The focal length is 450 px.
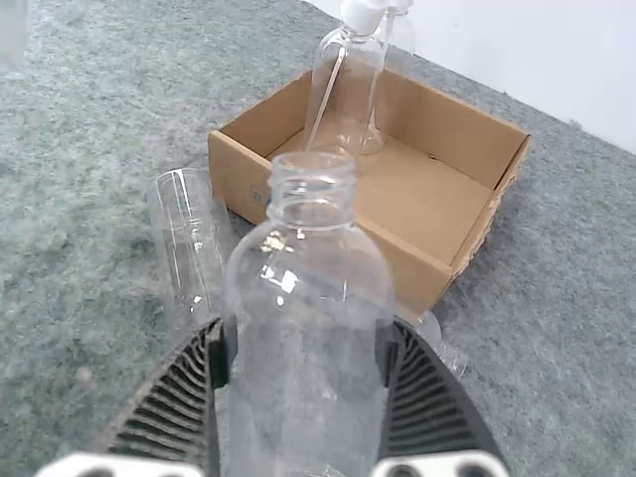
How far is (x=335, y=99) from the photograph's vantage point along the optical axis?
0.944 feet

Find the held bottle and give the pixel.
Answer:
(303, 329)

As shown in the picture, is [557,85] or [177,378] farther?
[557,85]

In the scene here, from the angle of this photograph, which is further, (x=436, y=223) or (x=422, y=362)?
(x=436, y=223)

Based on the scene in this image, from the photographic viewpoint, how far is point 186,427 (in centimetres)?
8.6

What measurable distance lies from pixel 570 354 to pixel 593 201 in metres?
0.15

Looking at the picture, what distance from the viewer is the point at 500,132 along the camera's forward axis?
0.32 meters

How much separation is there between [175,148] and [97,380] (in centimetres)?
17.0

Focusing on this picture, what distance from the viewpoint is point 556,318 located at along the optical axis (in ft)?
0.91

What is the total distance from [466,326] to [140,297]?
0.18m

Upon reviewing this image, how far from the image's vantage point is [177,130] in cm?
33.2

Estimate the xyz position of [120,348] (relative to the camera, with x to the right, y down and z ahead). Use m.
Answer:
(-0.102, 0.054, 0.222)

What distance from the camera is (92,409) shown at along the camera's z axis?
0.20 m

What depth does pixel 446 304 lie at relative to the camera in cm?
26.9

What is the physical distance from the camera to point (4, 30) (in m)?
0.38

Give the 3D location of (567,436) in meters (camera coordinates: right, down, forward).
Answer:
(0.123, 0.101, 0.230)

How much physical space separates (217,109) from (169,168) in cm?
7.8

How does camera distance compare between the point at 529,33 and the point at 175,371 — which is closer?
the point at 175,371
